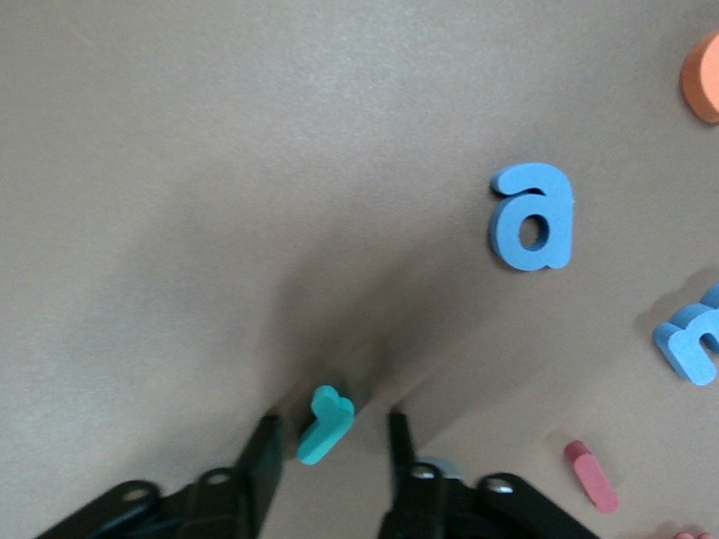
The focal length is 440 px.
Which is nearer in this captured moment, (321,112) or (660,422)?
(321,112)

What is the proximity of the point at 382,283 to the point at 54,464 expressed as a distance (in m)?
0.136

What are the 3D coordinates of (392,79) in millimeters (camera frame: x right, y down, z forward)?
(9, -59, 131)

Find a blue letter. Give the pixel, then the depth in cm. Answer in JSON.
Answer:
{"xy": [531, 217], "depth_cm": 14.1}

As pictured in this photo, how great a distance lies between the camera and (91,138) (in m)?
0.132

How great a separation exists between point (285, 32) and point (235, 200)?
0.052m

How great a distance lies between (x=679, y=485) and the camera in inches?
6.64

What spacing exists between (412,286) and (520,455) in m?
0.078

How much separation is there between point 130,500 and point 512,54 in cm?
16.0

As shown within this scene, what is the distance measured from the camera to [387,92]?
13.2 centimetres

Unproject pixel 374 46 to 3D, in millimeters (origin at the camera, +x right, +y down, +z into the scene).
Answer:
(3, -68, 129)

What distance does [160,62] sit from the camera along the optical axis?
0.128m

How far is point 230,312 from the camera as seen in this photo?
0.479 feet

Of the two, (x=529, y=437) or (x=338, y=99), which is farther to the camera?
(x=529, y=437)

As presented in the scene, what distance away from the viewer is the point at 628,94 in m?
0.135

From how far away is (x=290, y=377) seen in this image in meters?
0.152

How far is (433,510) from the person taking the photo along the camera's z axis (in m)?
0.094
